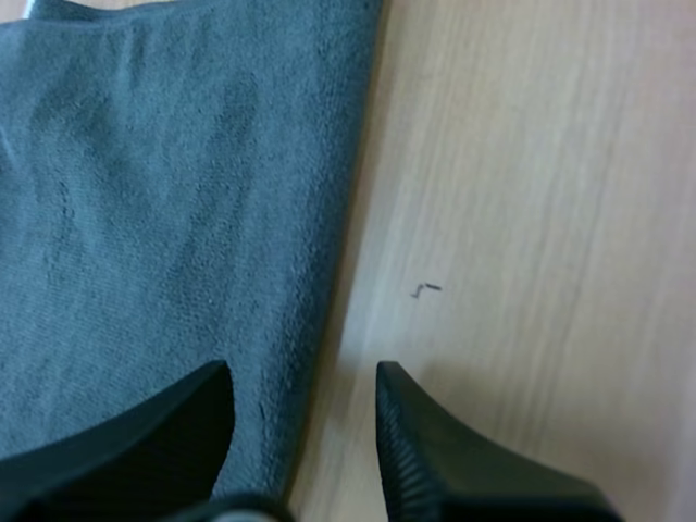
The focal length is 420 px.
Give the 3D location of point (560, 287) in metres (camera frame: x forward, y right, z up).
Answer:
(0.117, 0.058, -0.006)

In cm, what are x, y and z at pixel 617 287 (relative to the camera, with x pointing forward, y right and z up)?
(11.1, 7.1, -0.6)

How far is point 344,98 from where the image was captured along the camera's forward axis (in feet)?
0.494

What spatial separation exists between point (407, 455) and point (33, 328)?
0.206 metres

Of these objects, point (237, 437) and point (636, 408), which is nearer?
point (636, 408)

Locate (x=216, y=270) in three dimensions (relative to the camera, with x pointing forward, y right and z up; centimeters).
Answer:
(16.3, -5.2, -0.2)

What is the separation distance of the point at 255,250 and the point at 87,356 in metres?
0.092

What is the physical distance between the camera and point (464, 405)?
0.402ft

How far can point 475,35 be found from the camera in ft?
0.449

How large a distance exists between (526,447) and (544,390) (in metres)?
0.016

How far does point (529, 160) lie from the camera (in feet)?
0.409

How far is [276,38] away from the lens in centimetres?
16.6

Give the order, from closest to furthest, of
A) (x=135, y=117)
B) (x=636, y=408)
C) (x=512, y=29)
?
1. (x=636, y=408)
2. (x=512, y=29)
3. (x=135, y=117)

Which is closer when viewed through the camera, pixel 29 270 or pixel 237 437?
pixel 237 437

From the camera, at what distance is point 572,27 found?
125 mm

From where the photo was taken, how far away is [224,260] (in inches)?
6.37

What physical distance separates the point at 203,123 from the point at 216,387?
11.9cm

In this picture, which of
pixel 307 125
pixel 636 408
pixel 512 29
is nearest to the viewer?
pixel 636 408

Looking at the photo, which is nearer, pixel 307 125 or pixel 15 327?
pixel 307 125

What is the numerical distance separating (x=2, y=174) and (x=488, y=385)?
26.2 centimetres

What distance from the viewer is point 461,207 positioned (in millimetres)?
131

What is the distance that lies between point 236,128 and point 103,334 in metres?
0.104

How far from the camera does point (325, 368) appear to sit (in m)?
0.142
